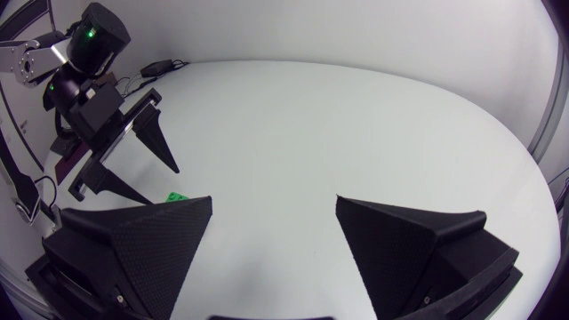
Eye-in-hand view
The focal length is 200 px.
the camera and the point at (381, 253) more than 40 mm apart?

yes

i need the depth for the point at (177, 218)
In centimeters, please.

7.3 cm

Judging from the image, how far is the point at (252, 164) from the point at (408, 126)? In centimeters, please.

32.7 cm

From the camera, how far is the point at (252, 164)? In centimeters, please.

34.2 cm

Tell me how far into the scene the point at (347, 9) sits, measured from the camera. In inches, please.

19.6 in

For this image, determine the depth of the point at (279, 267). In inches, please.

8.3 in

